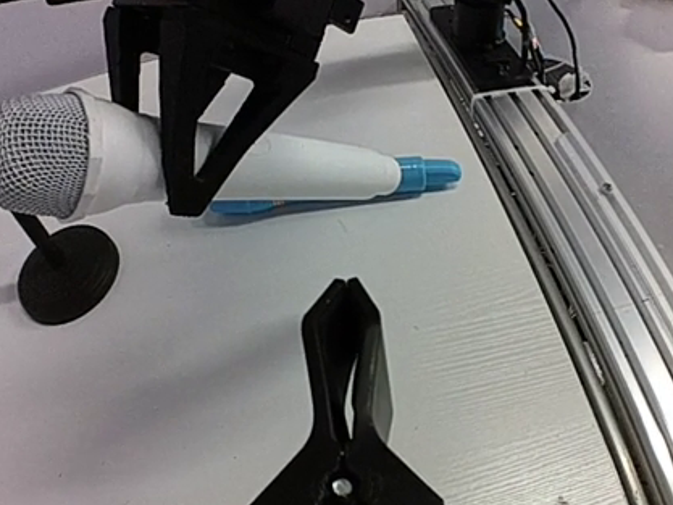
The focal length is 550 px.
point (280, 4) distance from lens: 18.0 cm
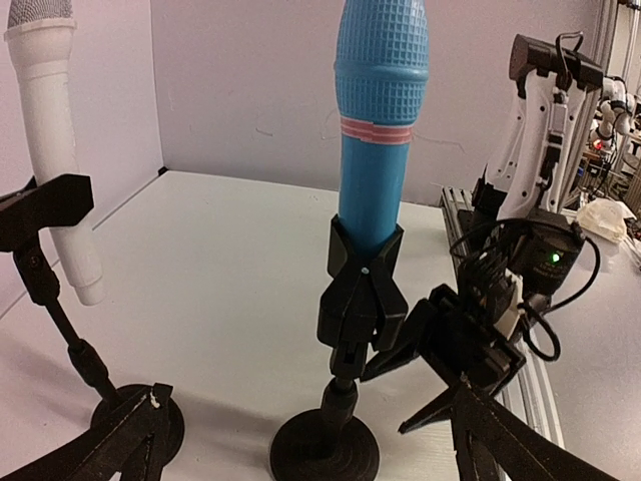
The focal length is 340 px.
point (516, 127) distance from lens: 40.2 cm
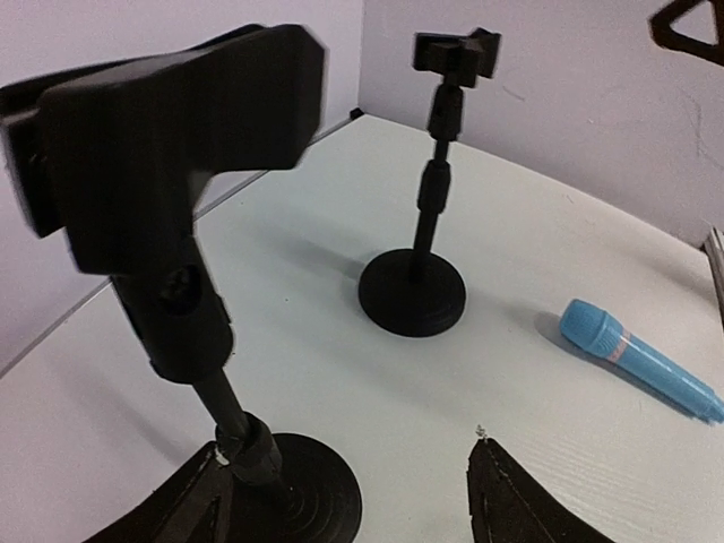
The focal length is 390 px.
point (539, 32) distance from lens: 49.6 cm
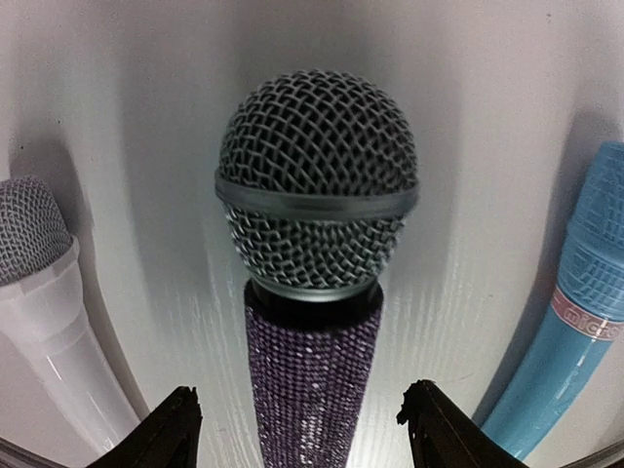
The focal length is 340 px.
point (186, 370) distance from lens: 14.0 cm
